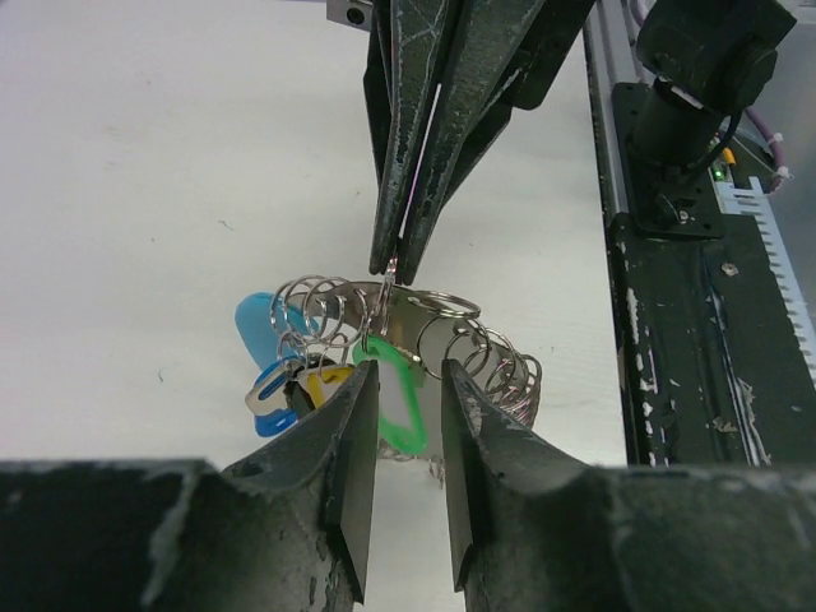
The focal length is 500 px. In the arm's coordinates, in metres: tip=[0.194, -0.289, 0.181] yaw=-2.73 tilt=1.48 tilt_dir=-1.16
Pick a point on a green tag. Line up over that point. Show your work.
Green tag: pixel (409, 440)
Going straight down, the gripper lands at: (407, 369)
Gap right in the picture ≈ -0.001 m
Gap up in the picture ≈ -0.009 m
Picture right, in the arm's axes = (cos(yaw), sin(yaw)) = (cos(-2.73), sin(-2.73)) = (-0.916, -0.400)
Picture up, in the arm's axes = (-sin(yaw), cos(yaw)) = (0.400, -0.916)
Move = gap right * picture right + gap up * picture up = -0.001 * (-0.916, -0.400) + (-0.009) * (0.400, -0.916) = (-0.003, 0.009) m
New position = tip + move = (0.194, -0.289) + (-0.003, 0.009) = (0.191, -0.280) m
Distance to move = sqrt((-0.003)^2 + 0.009^2) = 0.009 m
Lined up before the move (within 0.02 m)? 0.009 < 0.02, so yes
